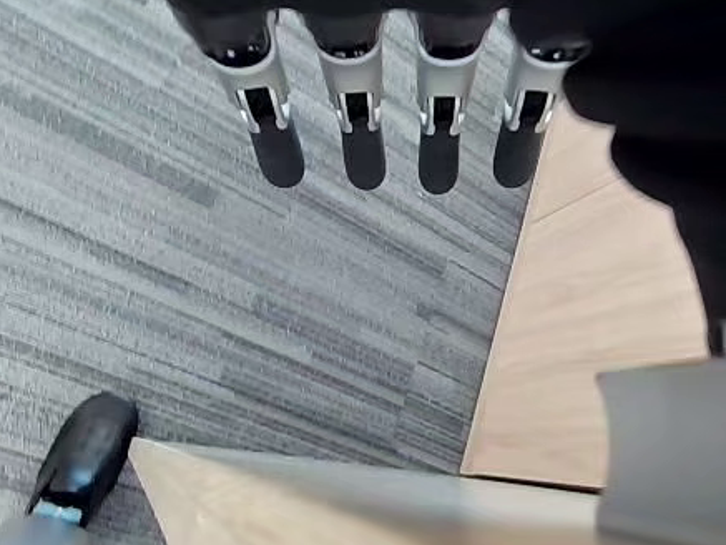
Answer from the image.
does pixel column 713, row 532 exceed 4 in in distance from the camera
(Y/N)
Answer: N
What is the distance between the camera and pixel column 537, row 461, in inches? A rough figure will do. Number only.
Answer: 24
How long would a straight line from pixel column 537, row 461 to pixel column 593, row 175 be, in inches? A rough figure will do. Number only.
Answer: 17
What is the depth separation between pixel column 620, row 308 and pixel column 593, row 175, the farther of the two, in inches? A rough figure will do. Number only.
Answer: 7
the depth at pixel column 449, row 306, in inches? A rough figure will do. Number only.
Answer: 32
Please tell me the depth of pixel column 170, row 122 as seen from the camera. [inches] A rough figure will do. Number only.
Answer: 28
